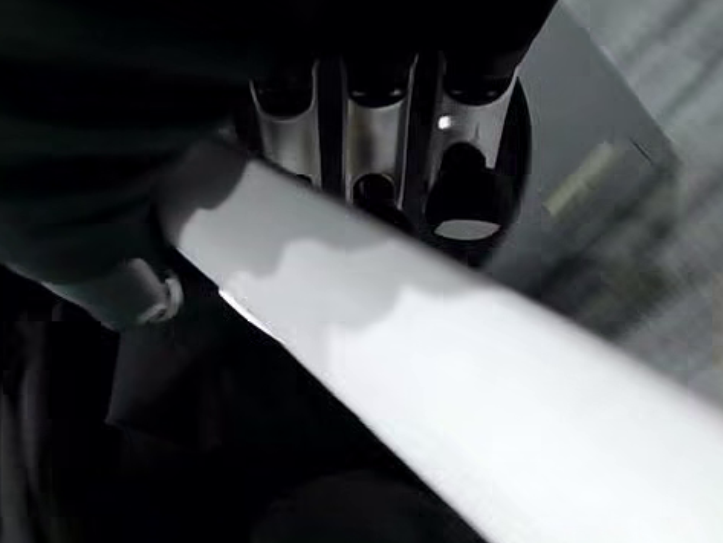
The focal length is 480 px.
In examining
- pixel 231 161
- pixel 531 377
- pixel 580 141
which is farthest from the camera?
pixel 580 141

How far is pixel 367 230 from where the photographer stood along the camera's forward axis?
72mm

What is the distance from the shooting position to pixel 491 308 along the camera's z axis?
0.065 meters

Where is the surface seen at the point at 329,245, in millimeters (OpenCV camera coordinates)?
(-5, -4, 70)

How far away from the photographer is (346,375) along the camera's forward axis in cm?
6.7

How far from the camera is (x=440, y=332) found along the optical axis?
0.211ft

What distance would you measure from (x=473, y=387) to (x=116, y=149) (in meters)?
0.058

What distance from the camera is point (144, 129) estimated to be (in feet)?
0.221

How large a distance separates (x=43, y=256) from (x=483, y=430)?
0.070 metres

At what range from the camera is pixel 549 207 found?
21.97 inches

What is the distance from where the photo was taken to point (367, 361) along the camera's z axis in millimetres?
65

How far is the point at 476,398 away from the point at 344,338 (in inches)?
0.74

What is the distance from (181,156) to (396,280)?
4.1 centimetres

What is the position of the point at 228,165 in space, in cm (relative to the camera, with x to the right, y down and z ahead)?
(-2.3, -1.8, 8.2)

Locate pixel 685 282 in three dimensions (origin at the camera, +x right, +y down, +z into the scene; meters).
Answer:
(0.389, 0.015, 0.621)

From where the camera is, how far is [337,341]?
0.067 m

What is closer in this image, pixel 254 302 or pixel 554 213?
pixel 254 302

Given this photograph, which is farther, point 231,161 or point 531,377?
point 231,161

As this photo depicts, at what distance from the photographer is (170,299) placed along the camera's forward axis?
93mm

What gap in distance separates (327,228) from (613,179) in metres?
0.596

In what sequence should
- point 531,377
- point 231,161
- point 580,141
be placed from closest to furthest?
1. point 531,377
2. point 231,161
3. point 580,141
